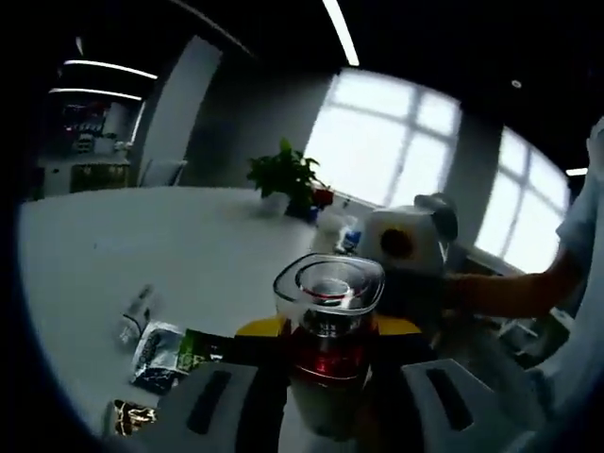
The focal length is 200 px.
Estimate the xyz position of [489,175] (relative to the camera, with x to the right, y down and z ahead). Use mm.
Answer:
(2077, -706, 1760)

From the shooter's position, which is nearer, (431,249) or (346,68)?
(431,249)

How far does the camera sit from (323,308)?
0.256 feet

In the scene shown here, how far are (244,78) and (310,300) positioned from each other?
331.1cm

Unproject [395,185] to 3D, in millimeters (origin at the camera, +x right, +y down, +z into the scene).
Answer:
(847, -534, 2149)

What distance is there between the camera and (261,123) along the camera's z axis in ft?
7.341

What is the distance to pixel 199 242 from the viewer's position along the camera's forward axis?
46.5cm

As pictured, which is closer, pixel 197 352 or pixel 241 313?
pixel 197 352

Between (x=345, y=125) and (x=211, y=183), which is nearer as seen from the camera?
(x=345, y=125)

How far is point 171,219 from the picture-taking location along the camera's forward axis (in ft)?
1.686

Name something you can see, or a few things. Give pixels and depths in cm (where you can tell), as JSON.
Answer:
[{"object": "small white tube", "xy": [135, 311]}, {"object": "dark green sachet", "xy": [165, 354]}, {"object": "white table", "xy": [208, 246], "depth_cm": 46.0}, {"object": "clear cap", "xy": [328, 283]}, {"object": "gold-and-black packet", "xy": [128, 419]}, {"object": "potted plant", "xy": [288, 179], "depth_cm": 90.1}]

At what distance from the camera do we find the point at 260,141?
2.285 meters

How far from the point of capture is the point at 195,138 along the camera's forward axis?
7.872ft

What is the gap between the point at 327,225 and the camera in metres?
0.774

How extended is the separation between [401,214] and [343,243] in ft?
2.238

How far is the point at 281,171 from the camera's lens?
906mm

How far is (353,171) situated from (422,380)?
2.331m

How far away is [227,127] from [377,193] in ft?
7.272
